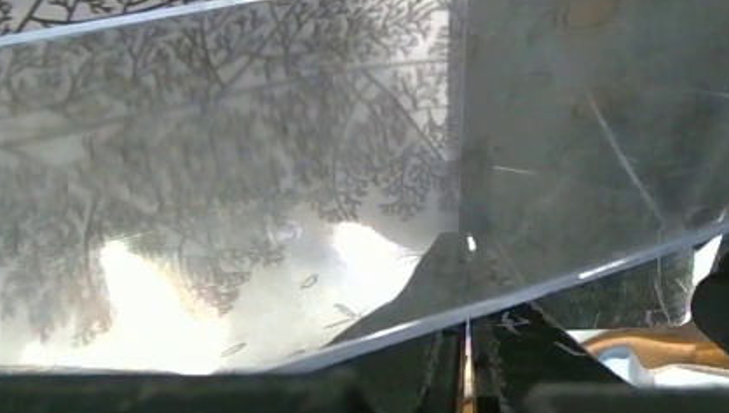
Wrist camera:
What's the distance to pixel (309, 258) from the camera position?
147 millimetres
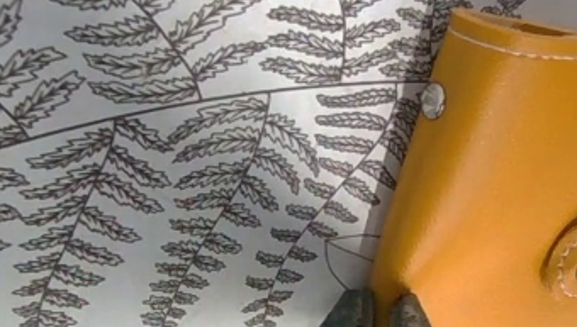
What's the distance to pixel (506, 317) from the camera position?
157 millimetres
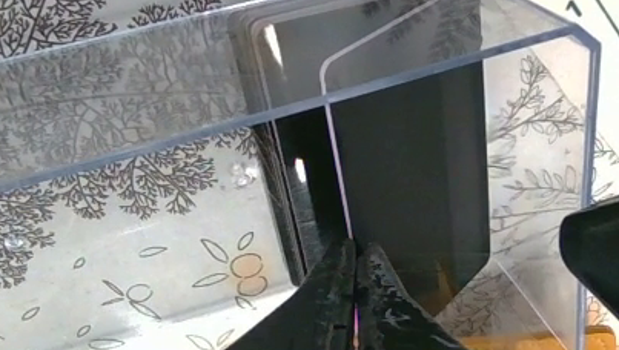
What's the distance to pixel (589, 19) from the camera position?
181 millimetres
